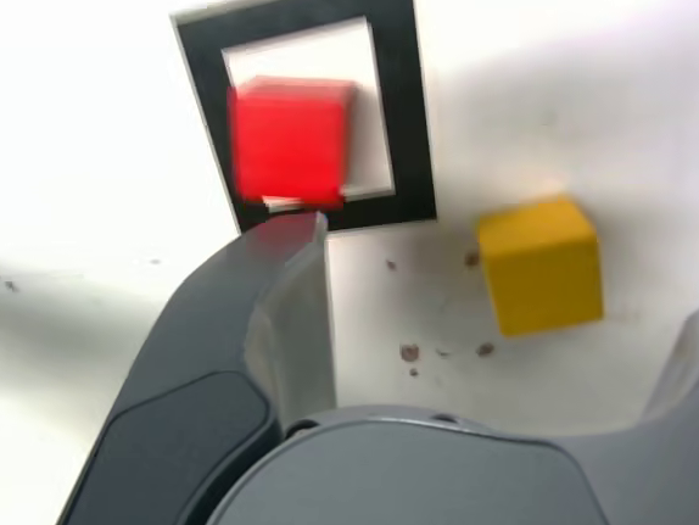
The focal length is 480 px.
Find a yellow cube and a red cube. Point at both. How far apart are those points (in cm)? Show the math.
Yellow cube: pixel (538, 246), depth ≈ 17.6 cm
Red cube: pixel (290, 122), depth ≈ 16.8 cm
Offset across the image ≈ 10.2 cm
Depth offset = 17.6 - 16.8 = 0.8 cm
Straight-line distance = √(offset across the image² + depth offset²) = √(10.2² + 0.8²) = 10.2 cm
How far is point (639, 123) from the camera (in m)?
0.186
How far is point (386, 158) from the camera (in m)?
0.209
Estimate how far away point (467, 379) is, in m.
0.262
